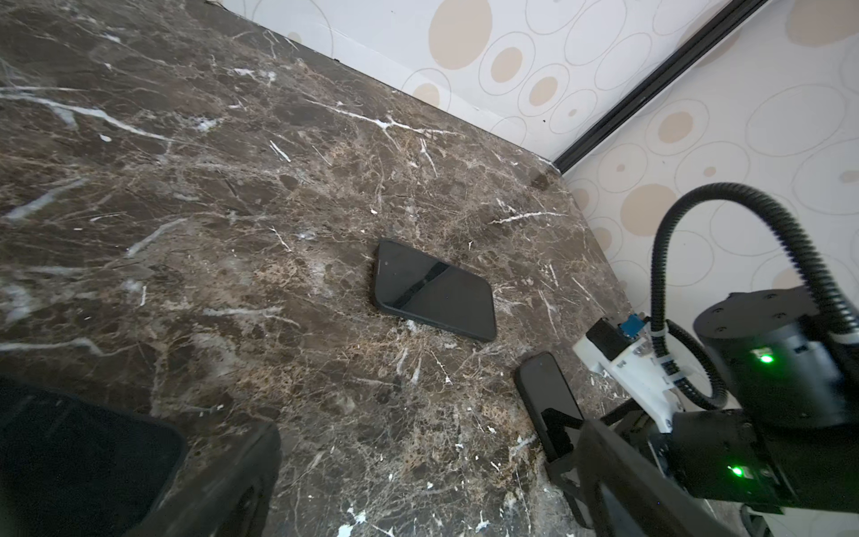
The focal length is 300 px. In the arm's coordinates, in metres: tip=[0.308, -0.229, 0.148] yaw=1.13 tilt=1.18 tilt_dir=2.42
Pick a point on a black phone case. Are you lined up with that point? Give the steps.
Black phone case: pixel (383, 308)
Where the gripper would land, going straight down: (298, 473)
Gap right in the image ≈ 0.042 m
Gap up in the image ≈ 0.116 m
Image right, in the arm's axes = (cos(yaw), sin(yaw)) = (cos(1.13), sin(1.13)) = (0.427, 0.904)
Image up, in the arm's axes = (-sin(yaw), cos(yaw)) = (-0.904, 0.427)
Move = gap right · image right + gap up · image up = 0.042 · (0.427, 0.904) + 0.116 · (-0.904, 0.427) = (-0.087, 0.087) m
Target = tip + move = (0.308, -0.229) + (-0.087, 0.087) = (0.221, -0.142) m
Distance to move = √((-0.087)² + 0.087²) = 0.123 m
Lined up (within 0.02 m)? 0.123 ≥ 0.02, so no
